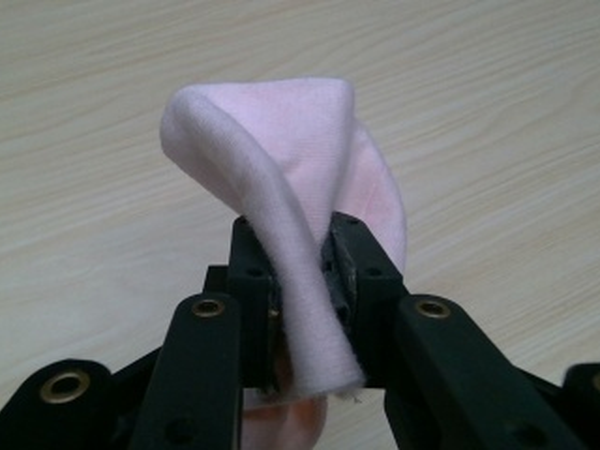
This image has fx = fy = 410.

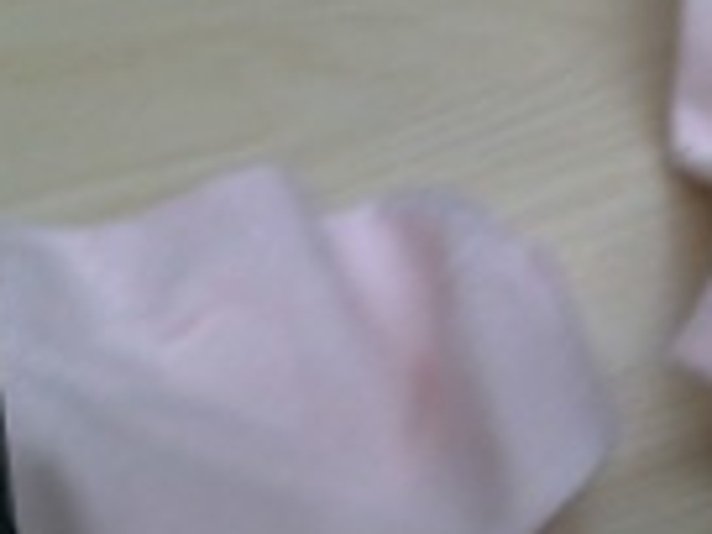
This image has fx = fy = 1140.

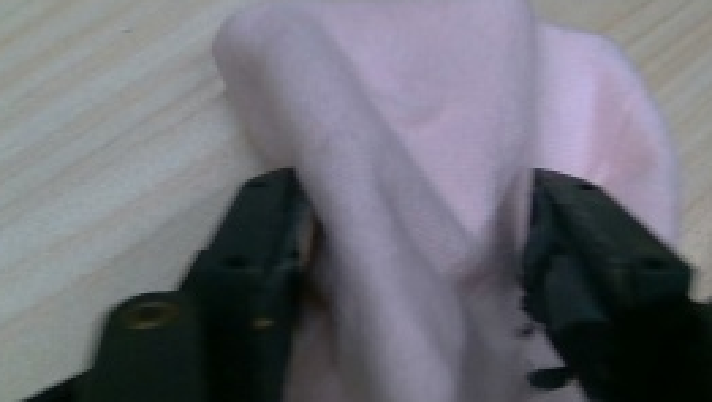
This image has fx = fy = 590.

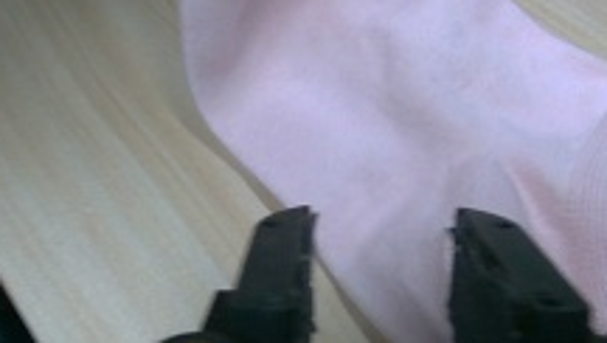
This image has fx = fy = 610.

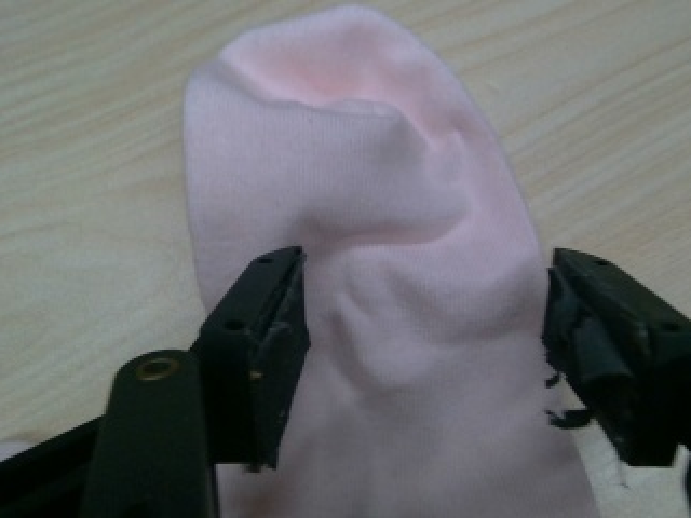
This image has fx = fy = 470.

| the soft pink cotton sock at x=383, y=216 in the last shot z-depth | 10.1 centimetres |
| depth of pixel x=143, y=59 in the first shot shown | 27.4 centimetres |
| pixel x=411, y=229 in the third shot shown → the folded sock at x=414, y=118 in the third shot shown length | 1.9 centimetres |
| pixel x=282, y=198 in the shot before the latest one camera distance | 14.6 centimetres |
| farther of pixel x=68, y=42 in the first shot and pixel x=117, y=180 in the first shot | pixel x=68, y=42 in the first shot |
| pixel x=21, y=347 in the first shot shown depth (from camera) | 17.9 centimetres |
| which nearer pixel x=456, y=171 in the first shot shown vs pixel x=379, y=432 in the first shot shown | pixel x=379, y=432 in the first shot shown |
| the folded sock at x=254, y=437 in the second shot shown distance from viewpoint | 16.1 centimetres |
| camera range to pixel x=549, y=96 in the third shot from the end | 11.1 centimetres |
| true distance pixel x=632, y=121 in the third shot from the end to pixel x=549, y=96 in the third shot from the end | 1.6 centimetres |
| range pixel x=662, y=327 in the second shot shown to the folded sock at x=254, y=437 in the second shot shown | 7.4 centimetres |
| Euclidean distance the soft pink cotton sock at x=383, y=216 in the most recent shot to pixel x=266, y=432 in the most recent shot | 5.0 centimetres |
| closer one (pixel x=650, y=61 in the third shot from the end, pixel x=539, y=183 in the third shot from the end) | pixel x=539, y=183 in the third shot from the end |
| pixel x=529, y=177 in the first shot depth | 25.7 centimetres |
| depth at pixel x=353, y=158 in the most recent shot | 9.8 centimetres |
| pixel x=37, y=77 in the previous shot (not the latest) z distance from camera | 17.7 centimetres |
